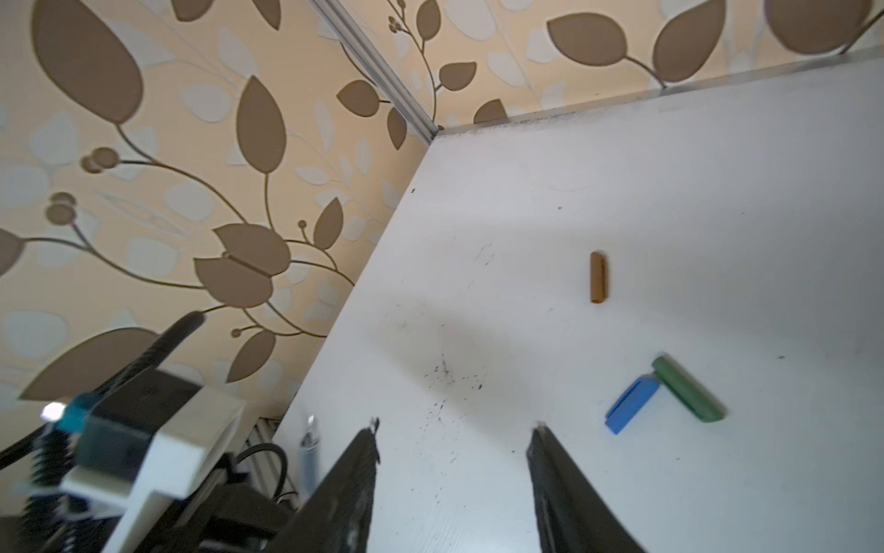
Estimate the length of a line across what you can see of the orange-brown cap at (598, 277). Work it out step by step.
Real span ≈ 5.8 cm
Opposite edges: (598, 252), (598, 303)
Span in pixels = 303 - 252 = 51 px
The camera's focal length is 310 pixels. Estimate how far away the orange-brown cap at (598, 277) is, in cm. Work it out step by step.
Distance from the camera = focal length · real span / span in pixels = 310 · 5.8 / 51 = 35.3 cm
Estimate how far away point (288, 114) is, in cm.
59.7
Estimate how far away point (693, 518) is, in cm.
23.3
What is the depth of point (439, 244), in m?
0.560
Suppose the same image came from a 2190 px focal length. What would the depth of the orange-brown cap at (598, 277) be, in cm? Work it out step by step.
Distance from the camera = focal length · real span / span in pixels = 2190 · 5.8 / 51 = 249.1 cm
